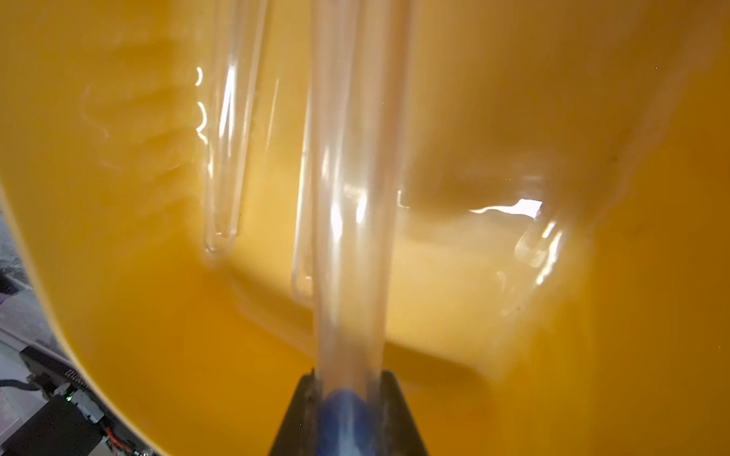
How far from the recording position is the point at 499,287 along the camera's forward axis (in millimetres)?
125

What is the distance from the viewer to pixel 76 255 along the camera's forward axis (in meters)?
0.123

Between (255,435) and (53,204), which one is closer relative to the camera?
(53,204)

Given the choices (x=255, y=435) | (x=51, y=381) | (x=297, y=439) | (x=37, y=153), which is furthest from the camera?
(x=51, y=381)

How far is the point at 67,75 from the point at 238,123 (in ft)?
0.164

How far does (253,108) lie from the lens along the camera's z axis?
0.392 ft

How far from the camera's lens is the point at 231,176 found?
13.9 cm

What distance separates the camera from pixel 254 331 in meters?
0.171

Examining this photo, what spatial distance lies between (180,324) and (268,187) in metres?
0.073

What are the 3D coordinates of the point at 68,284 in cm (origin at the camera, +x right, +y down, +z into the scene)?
(-10.6, 1.9, 12.5)

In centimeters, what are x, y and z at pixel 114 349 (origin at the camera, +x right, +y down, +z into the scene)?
(-9.9, 4.4, 14.3)

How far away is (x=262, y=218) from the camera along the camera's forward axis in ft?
0.481

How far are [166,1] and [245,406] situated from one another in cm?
14.3

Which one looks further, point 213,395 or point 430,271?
point 213,395

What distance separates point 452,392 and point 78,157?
0.154m

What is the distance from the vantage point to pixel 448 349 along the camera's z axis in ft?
0.489

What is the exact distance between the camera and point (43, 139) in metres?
0.096

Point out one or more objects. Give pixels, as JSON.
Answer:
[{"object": "held tube", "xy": [348, 205]}]
